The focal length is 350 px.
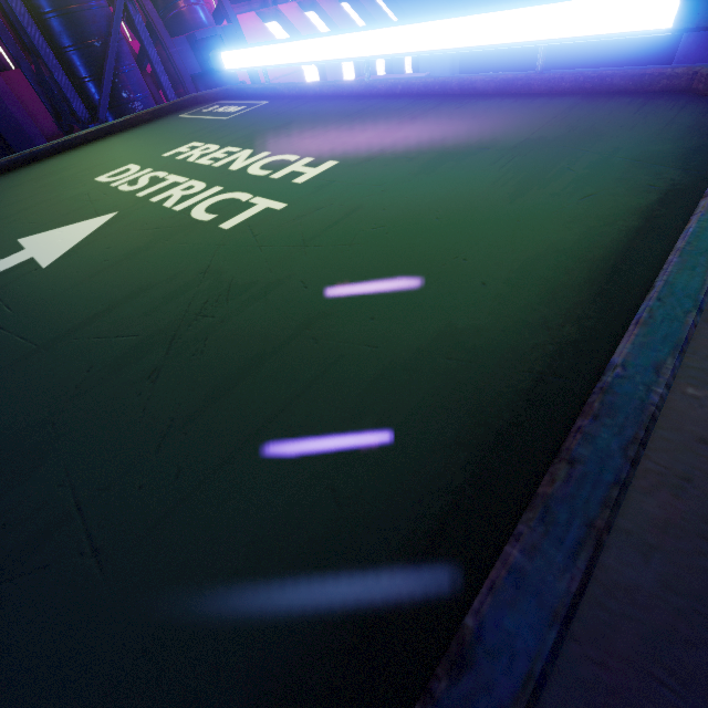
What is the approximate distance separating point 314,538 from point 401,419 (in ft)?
1.40

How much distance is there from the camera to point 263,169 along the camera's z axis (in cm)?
315

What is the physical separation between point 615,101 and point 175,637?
4.20 metres

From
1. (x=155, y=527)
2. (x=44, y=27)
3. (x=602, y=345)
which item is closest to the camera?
(x=155, y=527)

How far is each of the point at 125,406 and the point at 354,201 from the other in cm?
179

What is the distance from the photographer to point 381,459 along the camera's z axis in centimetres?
106

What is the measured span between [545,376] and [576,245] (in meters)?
0.83

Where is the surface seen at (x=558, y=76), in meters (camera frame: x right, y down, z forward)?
(1.83, -2.49, 3.18)

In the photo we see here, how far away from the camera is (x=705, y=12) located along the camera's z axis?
2408mm

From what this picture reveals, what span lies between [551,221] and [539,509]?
5.10 feet

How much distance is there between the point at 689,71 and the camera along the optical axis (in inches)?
105

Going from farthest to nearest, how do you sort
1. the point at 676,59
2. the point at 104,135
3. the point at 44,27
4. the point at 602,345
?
1. the point at 676,59
2. the point at 44,27
3. the point at 104,135
4. the point at 602,345

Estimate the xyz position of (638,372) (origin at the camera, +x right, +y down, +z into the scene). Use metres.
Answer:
(0.76, 0.05, 0.95)

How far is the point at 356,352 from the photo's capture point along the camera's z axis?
1.38m

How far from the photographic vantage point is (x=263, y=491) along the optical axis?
1.05 metres

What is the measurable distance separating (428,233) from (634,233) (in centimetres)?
93

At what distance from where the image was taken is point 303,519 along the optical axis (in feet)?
3.19

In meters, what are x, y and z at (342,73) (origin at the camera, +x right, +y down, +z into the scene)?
(-0.58, -14.02, 17.70)

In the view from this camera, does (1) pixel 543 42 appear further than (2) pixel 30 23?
No

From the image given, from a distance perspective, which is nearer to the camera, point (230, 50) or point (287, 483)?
point (287, 483)

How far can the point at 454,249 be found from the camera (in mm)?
1764

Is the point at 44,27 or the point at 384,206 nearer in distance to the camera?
the point at 384,206

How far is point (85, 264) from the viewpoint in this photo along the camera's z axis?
238 cm
